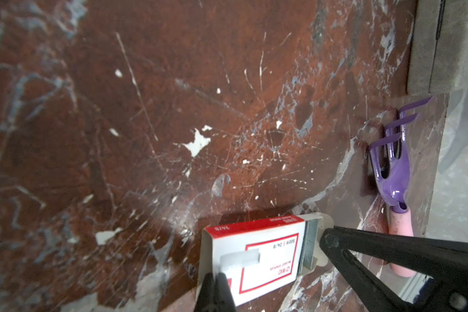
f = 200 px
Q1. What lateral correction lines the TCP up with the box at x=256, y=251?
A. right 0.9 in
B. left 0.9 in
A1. A

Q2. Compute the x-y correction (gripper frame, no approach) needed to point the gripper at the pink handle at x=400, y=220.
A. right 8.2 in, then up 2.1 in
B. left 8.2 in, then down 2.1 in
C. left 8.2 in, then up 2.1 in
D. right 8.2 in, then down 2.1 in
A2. D

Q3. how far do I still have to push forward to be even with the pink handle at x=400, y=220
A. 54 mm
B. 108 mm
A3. B

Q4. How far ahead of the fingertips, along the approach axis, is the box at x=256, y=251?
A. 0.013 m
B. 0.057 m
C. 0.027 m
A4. A

